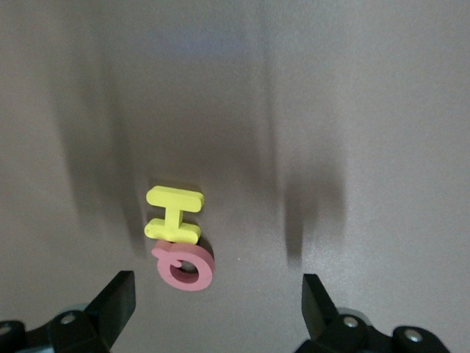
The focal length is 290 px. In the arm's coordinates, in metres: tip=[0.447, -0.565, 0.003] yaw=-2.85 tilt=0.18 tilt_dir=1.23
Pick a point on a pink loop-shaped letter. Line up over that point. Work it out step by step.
Pink loop-shaped letter: pixel (183, 267)
Spot straight below the gripper: (221, 278)
Error right in the picture: about -0.021 m
Error up in the picture: about 0.009 m
Picture right, in the arm's axes = (cos(yaw), sin(yaw)) = (cos(-2.85), sin(-2.85)) = (-0.958, -0.287)
Picture up, in the arm's axes = (-sin(yaw), cos(yaw)) = (0.287, -0.958)
Move = error right * picture right + error up * picture up = -0.021 * (-0.958, -0.287) + 0.009 * (0.287, -0.958) = (0.023, -0.003) m
New position = tip + move = (0.447, -0.565) + (0.023, -0.003) = (0.470, -0.568) m
Distance to move = sqrt(0.023^2 + (-0.003)^2) = 0.023 m
Lined up before moving (within 0.02 m)? 0.023 >= 0.02, so no
